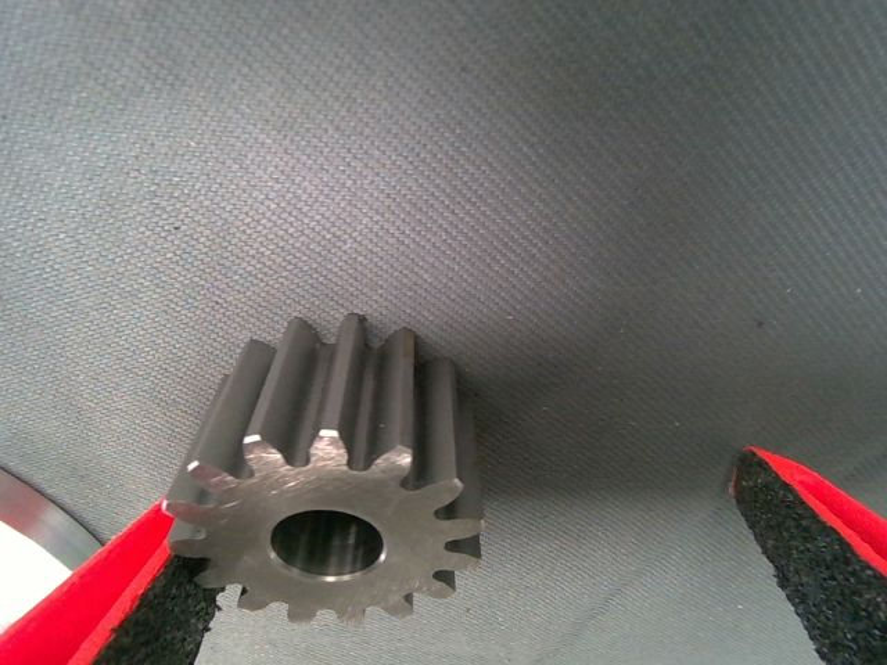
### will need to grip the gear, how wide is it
roughly 1.5 inches

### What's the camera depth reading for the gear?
roughly 2.5 inches

